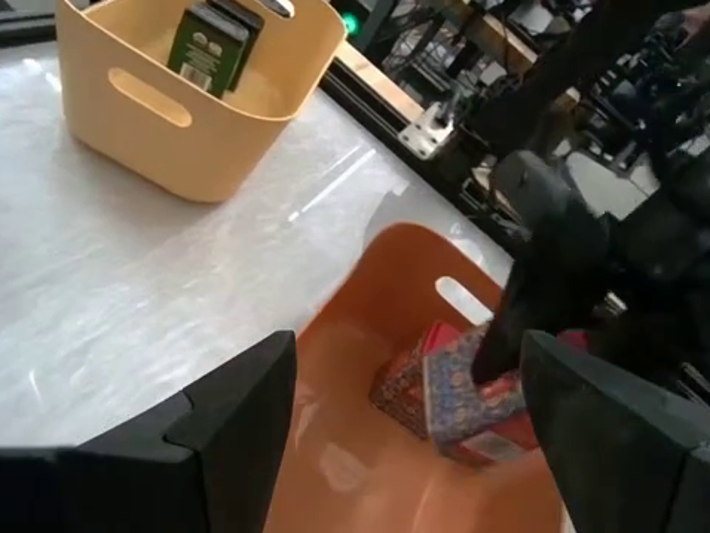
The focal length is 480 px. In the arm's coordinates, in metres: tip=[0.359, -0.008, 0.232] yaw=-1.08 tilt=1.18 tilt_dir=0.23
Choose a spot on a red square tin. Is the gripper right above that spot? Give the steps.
Red square tin: pixel (449, 395)
Going straight down, the gripper lands: below the picture
Offset right in the picture ≈ 0.099 m
Offset up in the picture ≈ 0.067 m
Picture right, in the arm's axes = (cos(yaw), sin(yaw)) = (cos(-1.08), sin(-1.08)) = (0.471, -0.882)
Picture up, in the arm's axes = (-sin(yaw), cos(yaw)) = (0.882, 0.471)
Move = offset right × picture right + offset up × picture up = 0.099 × (0.471, -0.882) + 0.067 × (0.882, 0.471) = (0.106, -0.056) m
New position = tip + move = (0.359, -0.008) + (0.106, -0.056) = (0.465, -0.064) m
Length of the move = √(0.106² + (-0.056)²) = 0.120 m
Lined up (within 0.02 m)? 0.120 ≥ 0.02, so no
